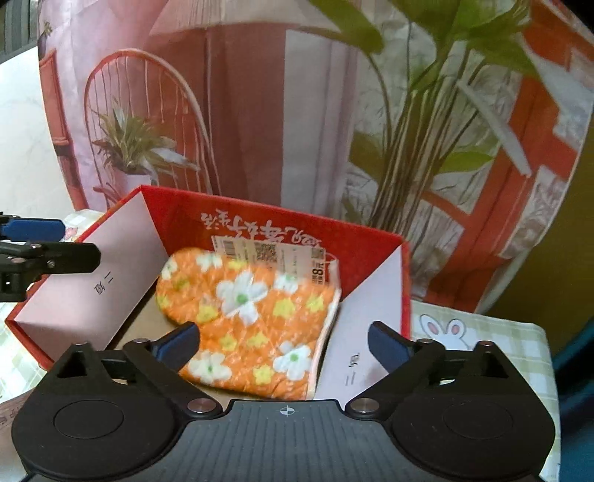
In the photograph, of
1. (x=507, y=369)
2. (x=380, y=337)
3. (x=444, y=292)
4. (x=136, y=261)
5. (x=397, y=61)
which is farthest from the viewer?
(x=444, y=292)

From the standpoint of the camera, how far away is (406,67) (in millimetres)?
240

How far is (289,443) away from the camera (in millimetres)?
46

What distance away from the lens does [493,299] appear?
1.216 ft

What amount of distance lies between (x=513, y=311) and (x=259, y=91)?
1.787 feet

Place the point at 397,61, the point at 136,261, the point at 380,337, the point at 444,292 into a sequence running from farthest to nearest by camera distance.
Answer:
1. the point at 444,292
2. the point at 136,261
3. the point at 397,61
4. the point at 380,337

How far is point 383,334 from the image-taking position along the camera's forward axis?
0.112 metres

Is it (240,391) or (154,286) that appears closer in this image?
(240,391)

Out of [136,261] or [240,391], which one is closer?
[240,391]

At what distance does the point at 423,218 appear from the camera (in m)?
0.368

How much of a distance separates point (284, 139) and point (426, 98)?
0.199m

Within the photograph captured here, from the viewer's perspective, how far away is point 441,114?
261 millimetres

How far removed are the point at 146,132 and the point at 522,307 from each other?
74.5 centimetres

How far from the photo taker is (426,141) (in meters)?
0.294

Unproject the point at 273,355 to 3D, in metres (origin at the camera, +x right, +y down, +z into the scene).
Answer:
(-0.013, 0.095, 0.261)

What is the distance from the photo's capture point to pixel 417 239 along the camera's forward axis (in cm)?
39.4

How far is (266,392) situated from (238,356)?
46mm

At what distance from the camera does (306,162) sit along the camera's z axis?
1.241 feet

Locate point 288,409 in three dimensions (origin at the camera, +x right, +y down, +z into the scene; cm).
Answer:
(0.1, 3.4, 5.7)

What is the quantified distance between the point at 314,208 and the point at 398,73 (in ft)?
0.790

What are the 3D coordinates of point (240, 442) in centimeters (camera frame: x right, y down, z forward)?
(-0.9, 3.6, 4.5)

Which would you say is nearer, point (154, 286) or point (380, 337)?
point (380, 337)

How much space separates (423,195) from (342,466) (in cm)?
37.8
